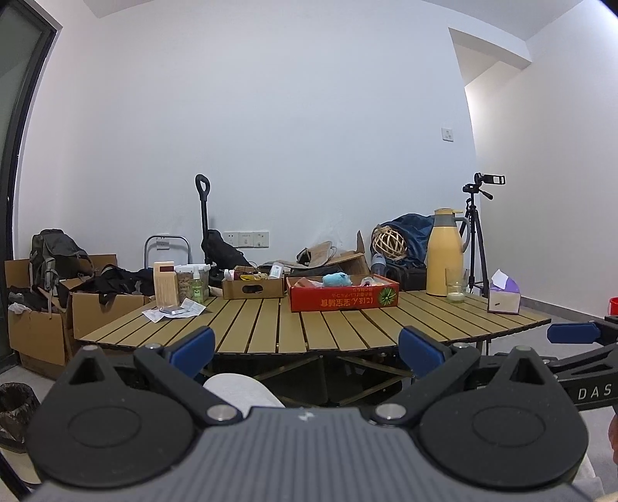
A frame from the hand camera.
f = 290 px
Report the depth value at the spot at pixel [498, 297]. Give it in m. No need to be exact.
about 0.67 m
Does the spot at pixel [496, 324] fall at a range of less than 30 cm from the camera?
no
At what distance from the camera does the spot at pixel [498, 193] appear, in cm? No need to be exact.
about 247 cm
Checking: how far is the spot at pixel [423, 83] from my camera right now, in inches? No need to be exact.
about 63 in
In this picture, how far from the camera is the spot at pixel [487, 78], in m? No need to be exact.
about 2.36 m
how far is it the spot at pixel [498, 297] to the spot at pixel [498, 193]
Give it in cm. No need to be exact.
about 244 cm
